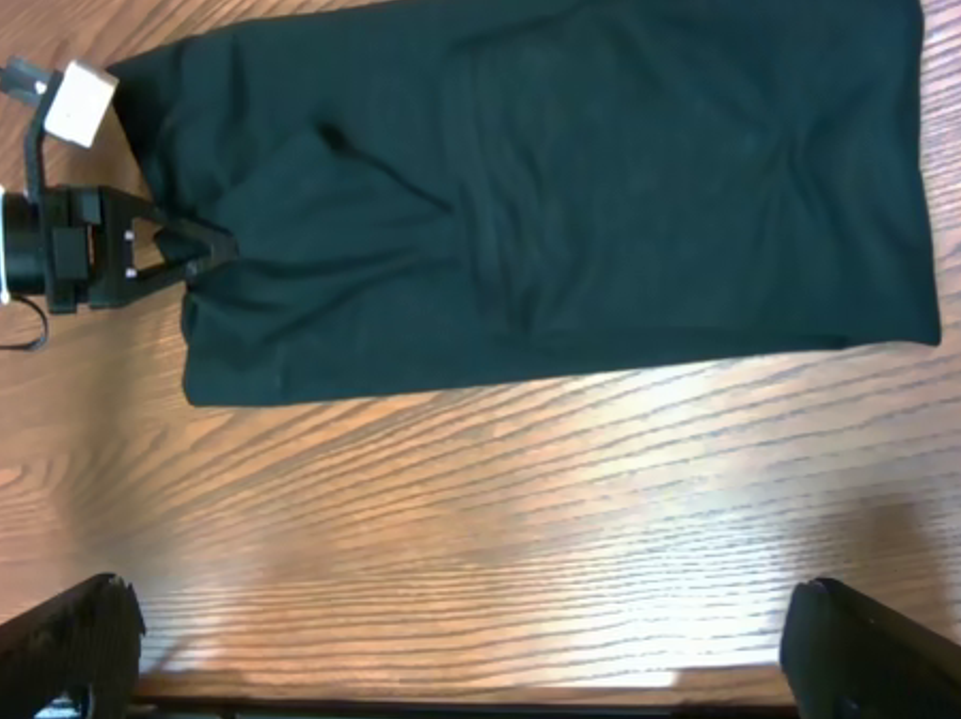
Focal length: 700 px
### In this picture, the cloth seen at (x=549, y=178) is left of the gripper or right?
I'd say right.

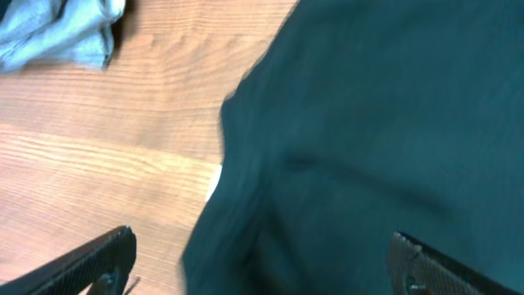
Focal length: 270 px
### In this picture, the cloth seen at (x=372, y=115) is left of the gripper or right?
I'd say right.

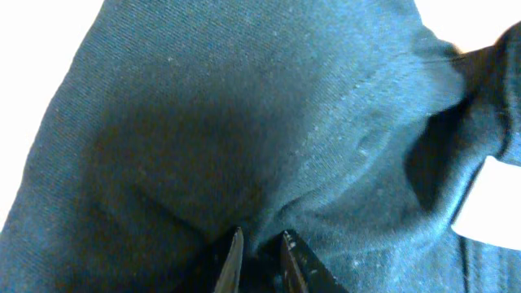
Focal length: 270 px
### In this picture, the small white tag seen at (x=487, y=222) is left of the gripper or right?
I'd say right.

